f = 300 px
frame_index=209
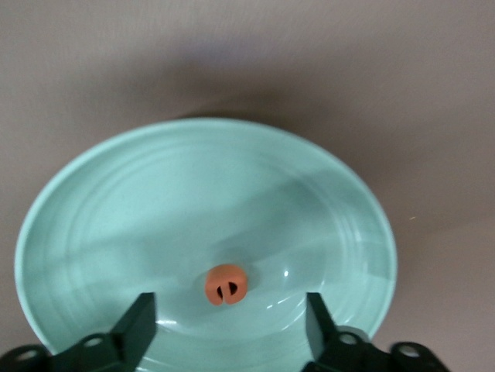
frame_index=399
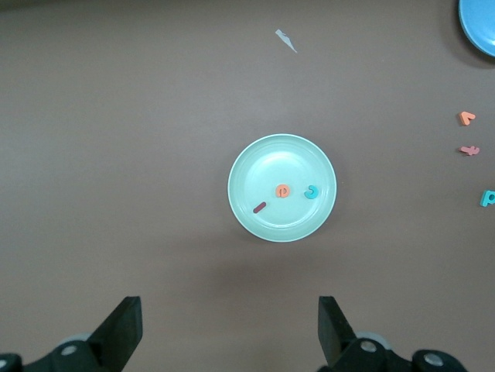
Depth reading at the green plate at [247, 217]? About 55.9cm.
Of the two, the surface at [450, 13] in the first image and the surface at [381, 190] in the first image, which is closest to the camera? The surface at [450, 13] in the first image sits closer.
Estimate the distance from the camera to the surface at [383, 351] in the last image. About 10.2cm from the camera.
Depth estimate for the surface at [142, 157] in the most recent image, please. Around 56.9cm.
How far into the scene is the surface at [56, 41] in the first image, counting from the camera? 13.0cm or so.
